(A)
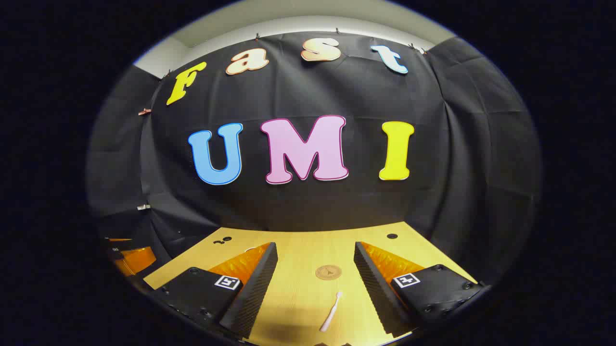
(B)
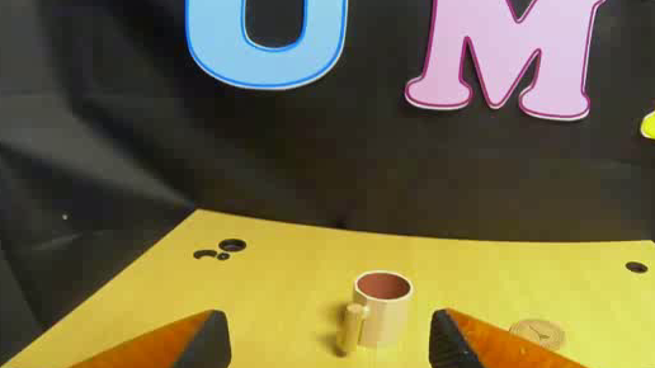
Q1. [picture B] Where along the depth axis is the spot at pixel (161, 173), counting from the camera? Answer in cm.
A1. 81 cm.

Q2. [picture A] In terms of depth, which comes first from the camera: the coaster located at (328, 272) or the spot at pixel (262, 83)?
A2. The coaster located at (328, 272).

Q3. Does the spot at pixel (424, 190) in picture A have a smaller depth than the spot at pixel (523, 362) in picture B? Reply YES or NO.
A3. NO.

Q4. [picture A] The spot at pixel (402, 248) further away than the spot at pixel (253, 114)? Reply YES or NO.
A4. NO.

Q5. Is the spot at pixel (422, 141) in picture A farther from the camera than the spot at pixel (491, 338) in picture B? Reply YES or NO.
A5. YES.

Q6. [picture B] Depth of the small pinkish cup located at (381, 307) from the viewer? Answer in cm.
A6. 48 cm.

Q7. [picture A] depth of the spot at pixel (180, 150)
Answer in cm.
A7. 59 cm.

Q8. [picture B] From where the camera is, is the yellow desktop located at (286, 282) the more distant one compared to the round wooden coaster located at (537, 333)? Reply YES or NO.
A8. YES.

